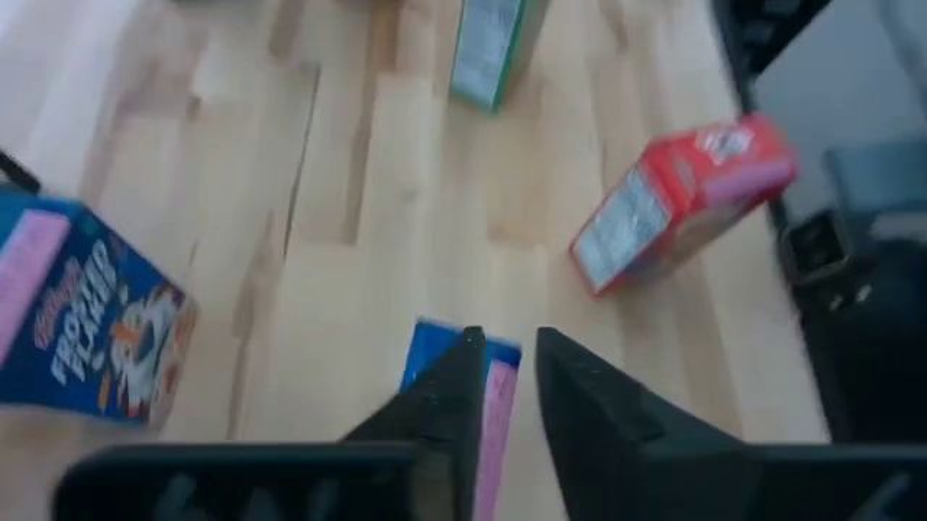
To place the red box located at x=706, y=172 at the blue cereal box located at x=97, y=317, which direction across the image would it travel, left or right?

Left.

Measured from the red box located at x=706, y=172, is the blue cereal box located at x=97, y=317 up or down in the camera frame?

Down.

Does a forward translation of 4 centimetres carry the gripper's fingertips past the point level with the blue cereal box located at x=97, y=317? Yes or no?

No.

